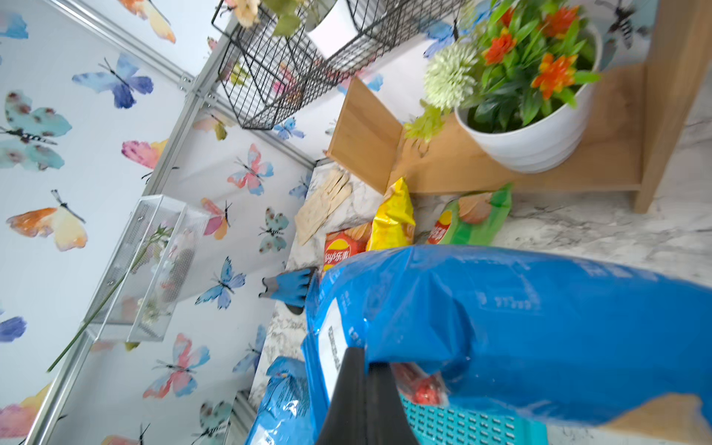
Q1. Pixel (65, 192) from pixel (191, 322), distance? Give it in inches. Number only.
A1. 15.3

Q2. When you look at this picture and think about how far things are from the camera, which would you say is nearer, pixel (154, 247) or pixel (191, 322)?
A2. pixel (154, 247)

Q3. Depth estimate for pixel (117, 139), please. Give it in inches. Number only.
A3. 23.2

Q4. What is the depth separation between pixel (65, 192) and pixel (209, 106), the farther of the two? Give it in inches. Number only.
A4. 7.1

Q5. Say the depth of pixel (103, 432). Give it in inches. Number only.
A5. 21.7

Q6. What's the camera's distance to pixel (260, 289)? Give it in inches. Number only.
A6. 32.0

